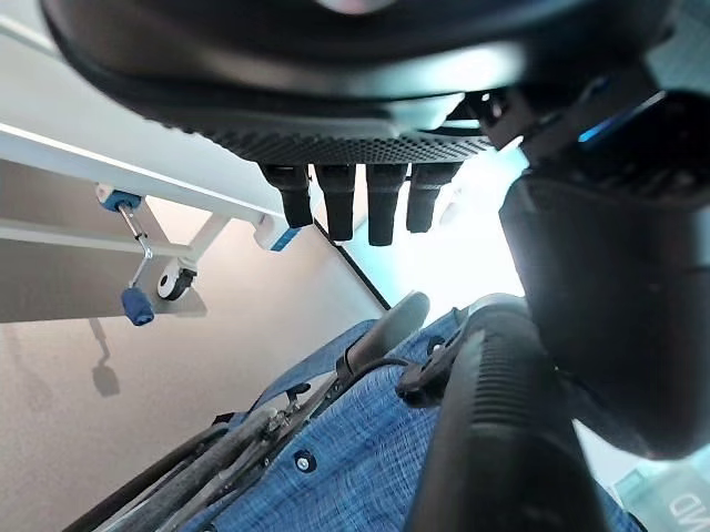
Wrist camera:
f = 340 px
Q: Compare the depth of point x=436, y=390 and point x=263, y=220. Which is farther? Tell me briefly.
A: Point x=263, y=220, by depth.
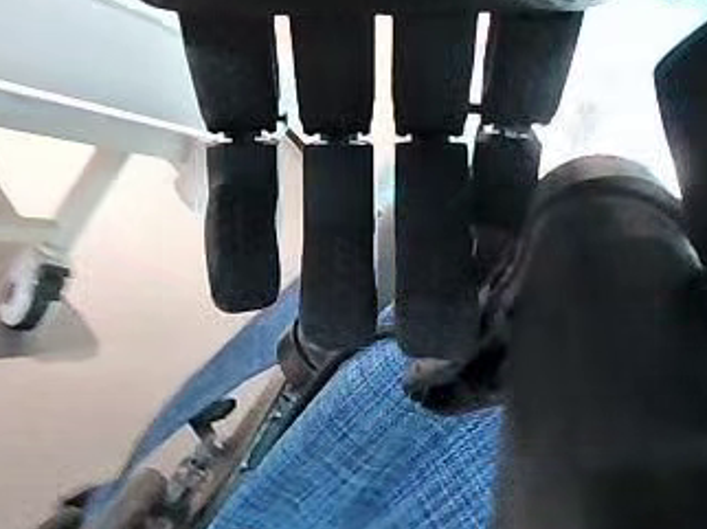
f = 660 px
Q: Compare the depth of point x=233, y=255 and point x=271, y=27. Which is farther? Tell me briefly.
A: Point x=233, y=255, by depth.
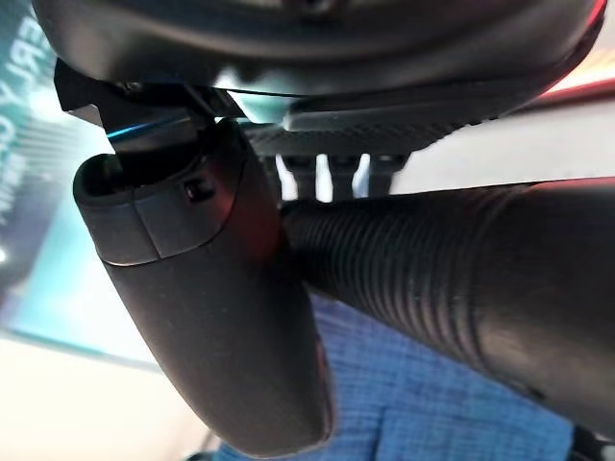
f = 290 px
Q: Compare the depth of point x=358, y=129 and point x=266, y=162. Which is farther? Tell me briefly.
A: Point x=266, y=162, by depth.
